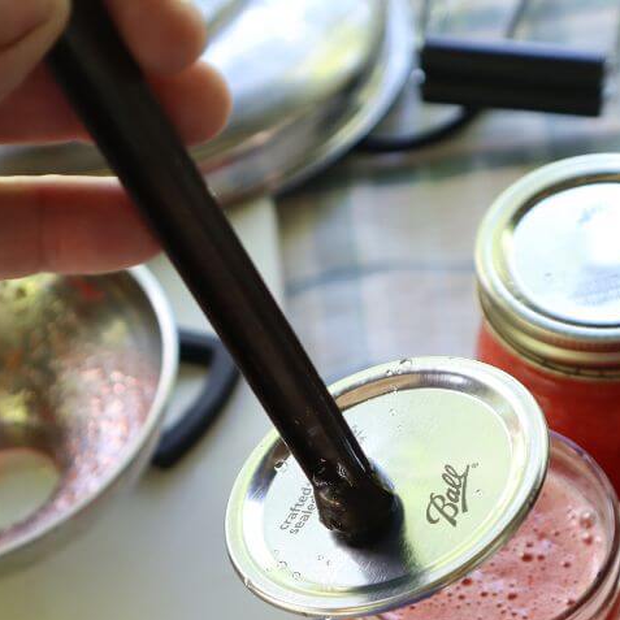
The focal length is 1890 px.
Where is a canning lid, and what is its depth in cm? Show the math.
Pixel: (426, 465)
Endpoints: (243, 581), (536, 404)
Size in pixels = √((536 - 243)² + (581 - 404)²) = 342 px
Real size ≈ 7.2 cm
Depth = focal length × real size / size in pixels = 1890 × 7.2 / 342 = 39.8 cm
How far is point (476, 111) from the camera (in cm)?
63.0
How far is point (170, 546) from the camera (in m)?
0.522
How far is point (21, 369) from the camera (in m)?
0.547
